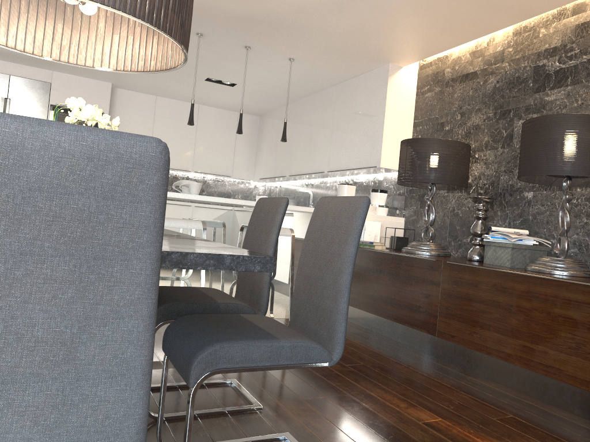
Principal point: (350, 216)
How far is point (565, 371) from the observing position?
2.63 metres

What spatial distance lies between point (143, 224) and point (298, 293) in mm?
1176

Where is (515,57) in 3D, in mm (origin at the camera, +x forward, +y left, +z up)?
(4043, -1319, 1267)

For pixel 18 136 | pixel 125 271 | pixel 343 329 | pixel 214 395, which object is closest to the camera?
pixel 18 136

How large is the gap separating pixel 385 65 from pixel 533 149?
2.42 meters

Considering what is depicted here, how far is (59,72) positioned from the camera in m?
6.52

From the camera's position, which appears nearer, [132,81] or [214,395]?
[214,395]

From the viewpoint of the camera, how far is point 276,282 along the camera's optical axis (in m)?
6.14

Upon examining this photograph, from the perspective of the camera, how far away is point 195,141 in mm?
7658

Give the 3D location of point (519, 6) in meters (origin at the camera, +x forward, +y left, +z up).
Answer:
(3.54, -1.18, 1.47)

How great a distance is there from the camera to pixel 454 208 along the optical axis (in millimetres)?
4508

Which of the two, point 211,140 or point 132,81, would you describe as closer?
point 132,81

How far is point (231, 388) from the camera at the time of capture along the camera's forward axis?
8.27 feet

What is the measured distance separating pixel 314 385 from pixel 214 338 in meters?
1.32

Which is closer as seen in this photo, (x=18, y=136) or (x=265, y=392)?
(x=18, y=136)

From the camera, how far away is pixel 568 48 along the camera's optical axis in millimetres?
3625

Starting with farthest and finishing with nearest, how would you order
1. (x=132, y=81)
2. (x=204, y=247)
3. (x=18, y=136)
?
1. (x=132, y=81)
2. (x=204, y=247)
3. (x=18, y=136)

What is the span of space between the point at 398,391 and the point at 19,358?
223 centimetres

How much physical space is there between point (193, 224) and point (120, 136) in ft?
9.86

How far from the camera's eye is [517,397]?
280cm

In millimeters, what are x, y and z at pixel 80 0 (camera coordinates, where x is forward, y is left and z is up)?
(1407, 750, 599)

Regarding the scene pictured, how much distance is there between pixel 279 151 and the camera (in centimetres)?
729

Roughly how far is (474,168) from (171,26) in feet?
10.3
